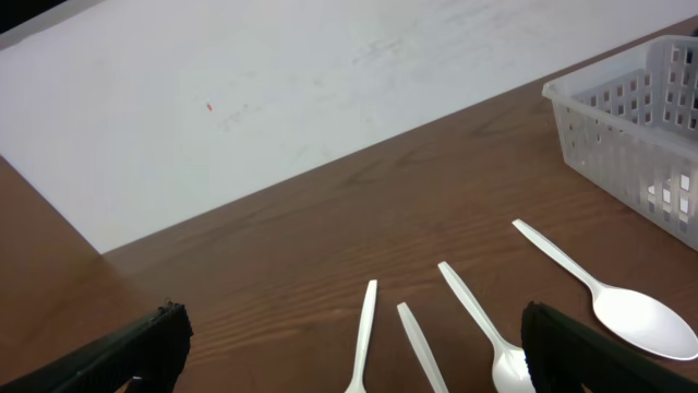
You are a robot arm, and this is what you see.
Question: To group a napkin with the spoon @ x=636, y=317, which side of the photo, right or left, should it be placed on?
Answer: right

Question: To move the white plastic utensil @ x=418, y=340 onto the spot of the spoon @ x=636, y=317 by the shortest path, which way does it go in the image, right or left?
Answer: right

